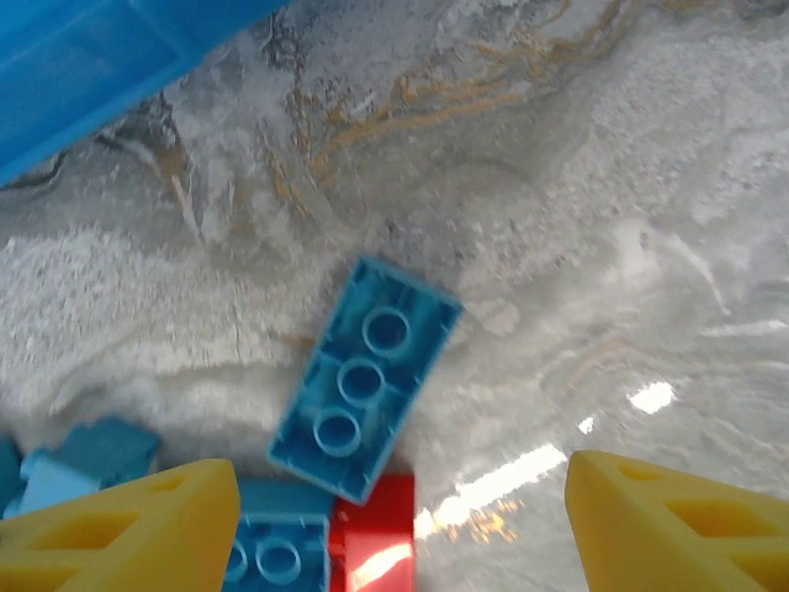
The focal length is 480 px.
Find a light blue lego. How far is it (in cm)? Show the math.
Location: (379, 348)
Endpoints: (312, 482), (414, 278)
Size in pixels = √((414 − 312)² + (482 − 278)²) = 228 px
Real size ≈ 6.4 cm
Depth = focal length × real size / size in pixels = 480 × 6.4 / 228 = 13.5 cm
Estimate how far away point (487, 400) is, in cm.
15.5
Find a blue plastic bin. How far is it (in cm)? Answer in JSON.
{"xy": [80, 61], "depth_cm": 10.3}
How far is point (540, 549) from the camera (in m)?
0.16
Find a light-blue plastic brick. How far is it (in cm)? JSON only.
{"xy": [102, 455], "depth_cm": 14.1}
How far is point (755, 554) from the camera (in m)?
0.06
